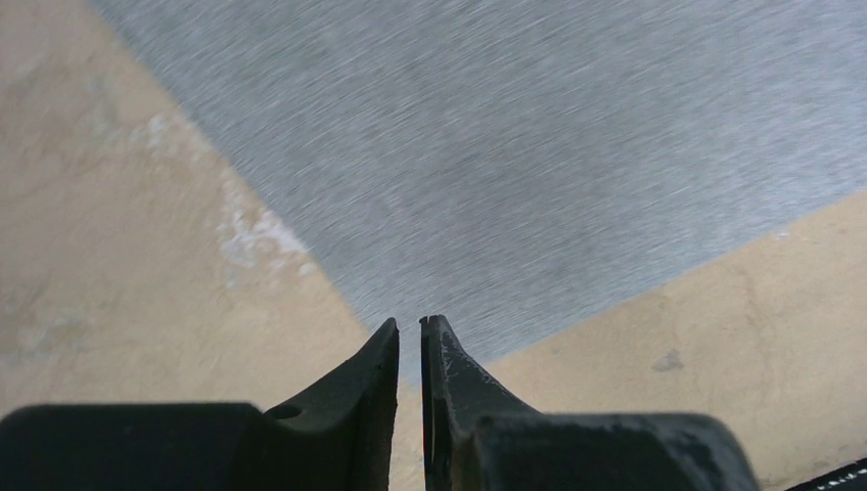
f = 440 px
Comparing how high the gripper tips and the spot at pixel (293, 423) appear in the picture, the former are higher.
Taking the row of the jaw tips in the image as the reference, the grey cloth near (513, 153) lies above it.
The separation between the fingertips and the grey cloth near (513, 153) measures 7.7 cm.
